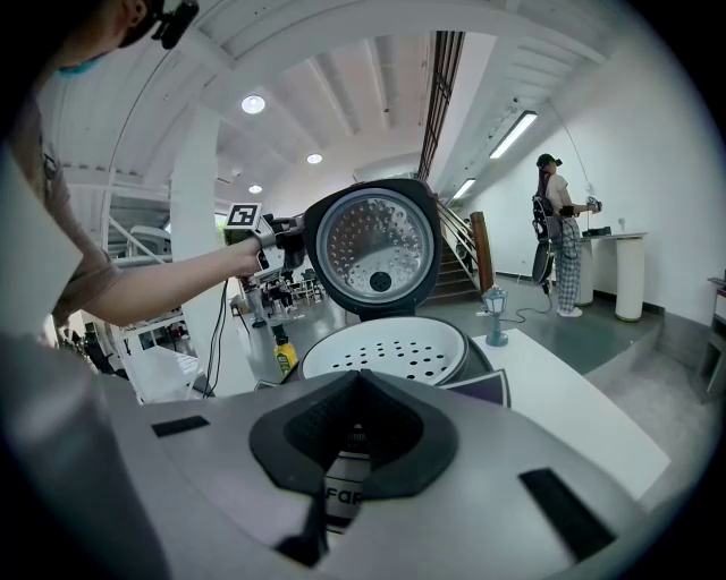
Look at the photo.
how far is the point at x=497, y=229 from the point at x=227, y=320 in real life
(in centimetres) 493.7 cm
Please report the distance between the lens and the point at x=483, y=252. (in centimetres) 208.5 cm
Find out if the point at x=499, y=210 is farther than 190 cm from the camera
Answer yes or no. yes
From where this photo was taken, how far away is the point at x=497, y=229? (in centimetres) 330.9 cm
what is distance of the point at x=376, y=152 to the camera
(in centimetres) 582.3 cm
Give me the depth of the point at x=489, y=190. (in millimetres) 3140 mm
